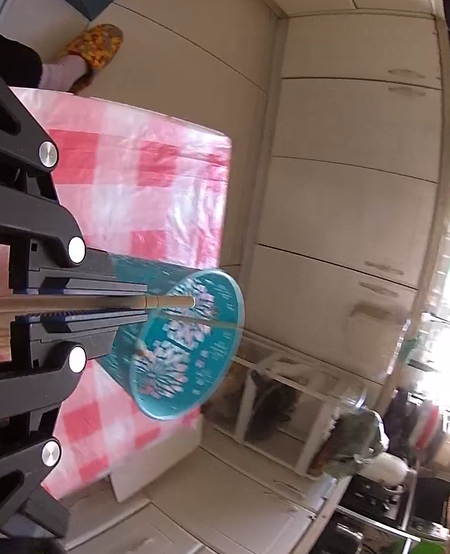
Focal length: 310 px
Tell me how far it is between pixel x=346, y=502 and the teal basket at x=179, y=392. about 122 centimeters
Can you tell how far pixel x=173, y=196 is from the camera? about 38 centimeters
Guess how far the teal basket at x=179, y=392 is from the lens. about 28 centimeters
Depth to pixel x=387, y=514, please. about 87 centimeters
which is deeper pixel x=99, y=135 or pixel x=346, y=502 pixel x=346, y=502
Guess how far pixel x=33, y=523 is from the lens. about 14 centimeters
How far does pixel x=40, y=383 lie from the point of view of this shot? about 6 centimeters
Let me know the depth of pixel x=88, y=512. about 63 centimeters
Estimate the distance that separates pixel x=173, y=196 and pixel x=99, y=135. about 13 centimeters
